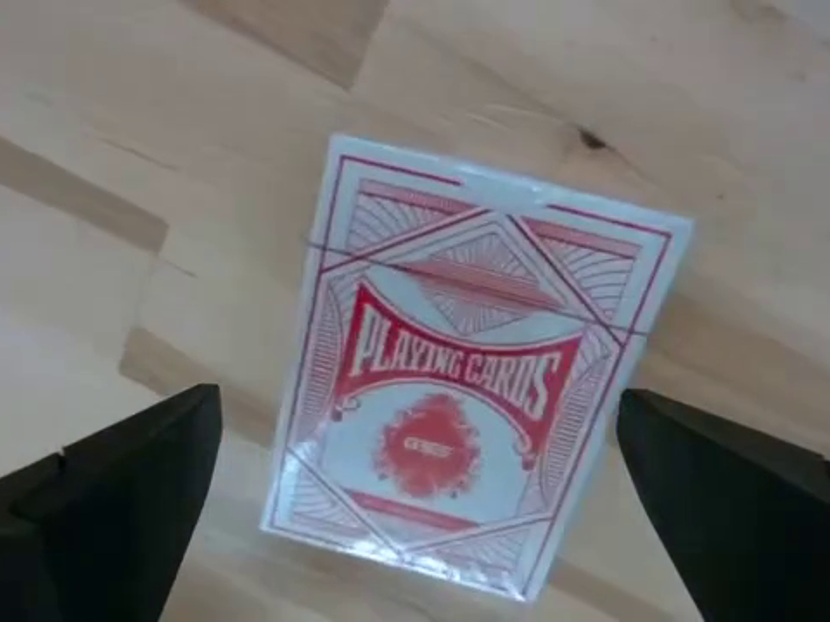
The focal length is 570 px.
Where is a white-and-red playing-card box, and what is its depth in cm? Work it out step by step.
Position in the image: (491, 275)
Opposite edges: (300, 329), (611, 411)
Span in pixels = √((611 - 300)² + (411 - 329)²) = 322 px
True span ≈ 6.3 cm
Depth = focal length · true span / span in pixels = 570 · 6.3 / 322 = 11.2 cm
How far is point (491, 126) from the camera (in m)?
0.11
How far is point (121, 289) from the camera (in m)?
0.14
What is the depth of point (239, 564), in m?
0.16
